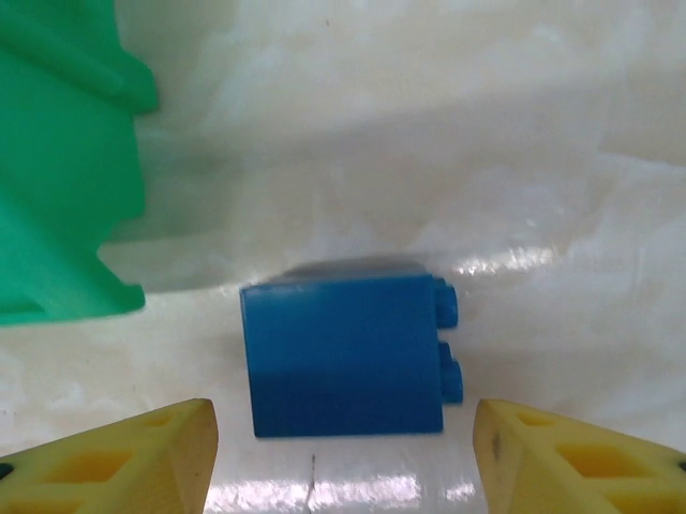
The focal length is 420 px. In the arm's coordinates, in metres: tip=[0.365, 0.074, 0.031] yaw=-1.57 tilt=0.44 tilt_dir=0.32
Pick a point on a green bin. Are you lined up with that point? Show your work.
Green bin: at (58, 161)
Going straight down, the gripper lands at: (345, 420)
Gap right in the image ≈ -0.057 m
Gap up in the image ≈ 0.056 m
Image right, in the arm's axes = (cos(yaw), sin(yaw)) = (cos(-1.57), sin(-1.57)) = (0.001, -1.000)
Image up, in the arm's axes = (-sin(yaw), cos(yaw)) = (1.000, 0.001)
Move = gap right · image right + gap up · image up = -0.057 · (0.001, -1.000) + 0.056 · (1.000, 0.001) = (0.056, 0.057) m
Goal = tip + move = (0.365, 0.074) + (0.056, 0.057) = (0.421, 0.131) m
Length of the move = √(0.056² + 0.057²) = 0.080 m
Lined up (within 0.02 m)? 0.080 ≥ 0.02, so no
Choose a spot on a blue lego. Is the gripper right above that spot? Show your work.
Blue lego: at (343, 353)
Going straight down, the gripper lands at: (345, 420)
Gap right in the image ≈ 0.000 m
Gap up in the image ≈ 0.017 m
Image right, in the arm's axes = (cos(yaw), sin(yaw)) = (cos(-1.57), sin(-1.57)) = (0.001, -1.000)
Image up, in the arm's axes = (-sin(yaw), cos(yaw)) = (1.000, 0.001)
Move = gap right · image right + gap up · image up = 0.000 · (0.001, -1.000) + 0.017 · (1.000, 0.001) = (0.017, 0.000) m
Goal = tip + move = (0.365, 0.074) + (0.017, 0.000) = (0.382, 0.074) m
Length of the move = √(0.017² + 0.000²) = 0.017 m
Lined up (within 0.02 m)? 0.017 < 0.02, so yes
